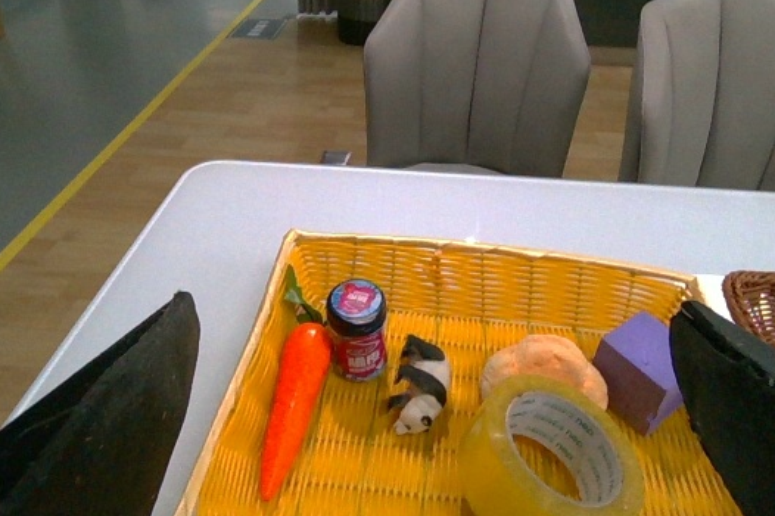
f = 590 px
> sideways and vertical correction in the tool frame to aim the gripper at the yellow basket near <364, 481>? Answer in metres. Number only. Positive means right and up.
-0.015, -0.317
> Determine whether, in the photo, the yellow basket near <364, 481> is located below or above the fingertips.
Below.
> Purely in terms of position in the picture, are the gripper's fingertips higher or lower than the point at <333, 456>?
Higher.
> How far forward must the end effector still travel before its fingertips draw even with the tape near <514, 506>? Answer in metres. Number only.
0.129
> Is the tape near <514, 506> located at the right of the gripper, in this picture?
Yes.
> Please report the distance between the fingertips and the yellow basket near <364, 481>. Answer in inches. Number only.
14.4
